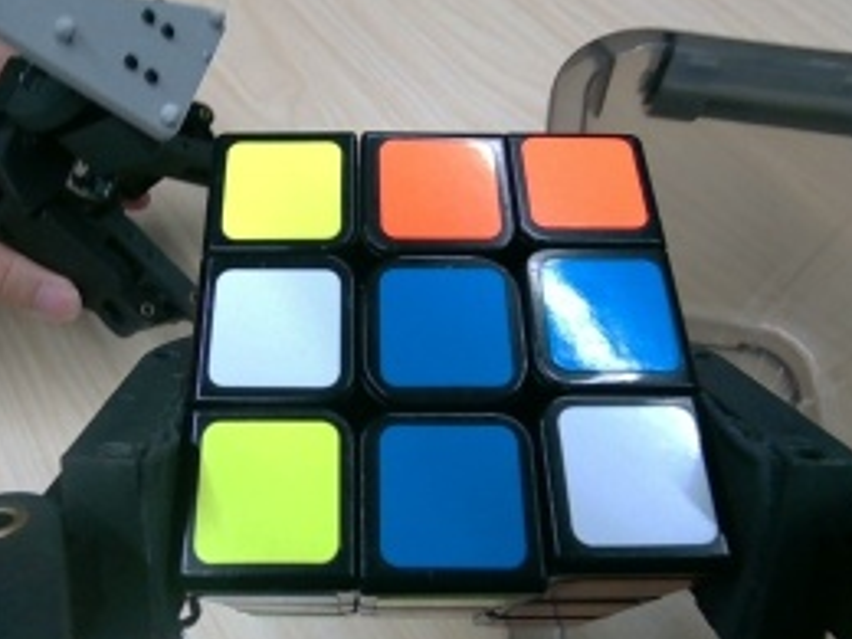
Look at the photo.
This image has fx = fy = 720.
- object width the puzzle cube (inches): 2.2
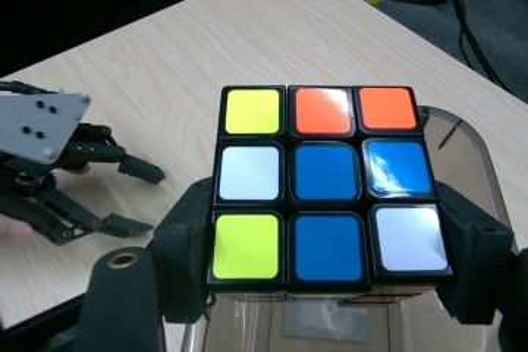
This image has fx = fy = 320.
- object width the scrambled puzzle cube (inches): 2.2
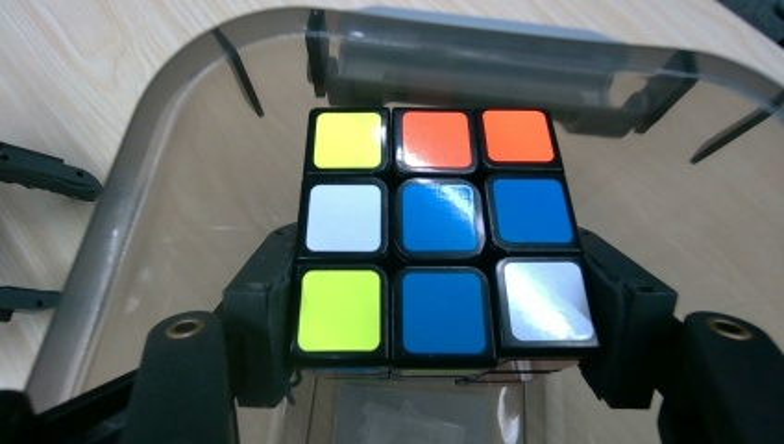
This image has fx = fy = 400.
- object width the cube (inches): 0.6
